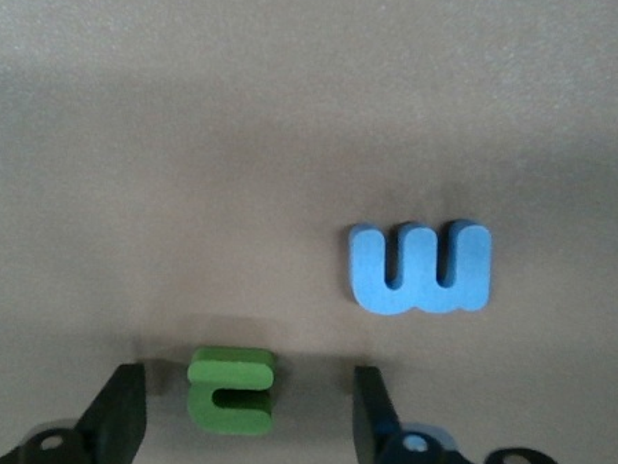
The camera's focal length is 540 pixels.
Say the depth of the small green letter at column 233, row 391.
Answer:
roughly 15.7 centimetres
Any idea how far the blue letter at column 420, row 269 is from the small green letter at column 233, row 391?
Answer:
roughly 6.5 centimetres
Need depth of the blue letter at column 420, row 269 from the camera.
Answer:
roughly 14.2 centimetres
